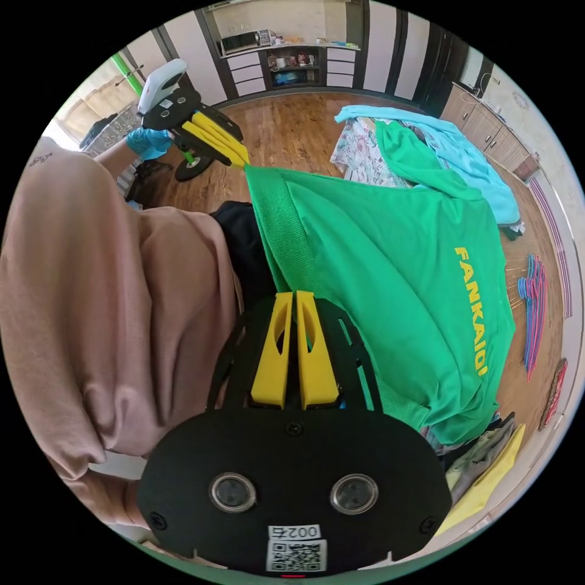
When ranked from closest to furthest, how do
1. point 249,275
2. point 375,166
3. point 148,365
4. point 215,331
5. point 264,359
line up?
1. point 264,359
2. point 148,365
3. point 215,331
4. point 249,275
5. point 375,166

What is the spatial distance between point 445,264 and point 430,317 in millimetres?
134

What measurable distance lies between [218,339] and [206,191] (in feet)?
4.69

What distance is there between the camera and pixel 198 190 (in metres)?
1.12

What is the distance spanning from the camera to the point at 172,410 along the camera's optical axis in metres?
0.11

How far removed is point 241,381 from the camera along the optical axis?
63mm

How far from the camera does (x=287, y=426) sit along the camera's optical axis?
4.5 cm

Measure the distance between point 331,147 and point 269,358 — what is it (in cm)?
165.1

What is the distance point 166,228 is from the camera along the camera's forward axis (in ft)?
0.49

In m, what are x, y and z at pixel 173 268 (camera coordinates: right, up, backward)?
(-0.120, 0.026, -0.142)

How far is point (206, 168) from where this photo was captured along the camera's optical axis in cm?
116.0

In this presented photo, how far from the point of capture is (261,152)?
1.14 m

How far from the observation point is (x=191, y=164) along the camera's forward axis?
3.793ft

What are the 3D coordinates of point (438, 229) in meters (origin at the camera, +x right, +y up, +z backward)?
(0.317, 0.144, -0.277)

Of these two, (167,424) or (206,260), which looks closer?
(167,424)

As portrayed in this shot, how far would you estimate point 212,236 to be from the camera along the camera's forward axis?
0.20 meters

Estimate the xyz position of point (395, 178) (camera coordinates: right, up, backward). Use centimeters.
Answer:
(29.4, 34.0, -37.5)

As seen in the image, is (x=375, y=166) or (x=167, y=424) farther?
(x=375, y=166)

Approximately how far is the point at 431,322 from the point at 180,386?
15.49 inches

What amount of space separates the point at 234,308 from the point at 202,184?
150.2cm

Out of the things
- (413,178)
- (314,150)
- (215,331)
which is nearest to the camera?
(215,331)

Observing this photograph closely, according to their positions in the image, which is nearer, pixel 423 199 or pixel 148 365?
pixel 148 365
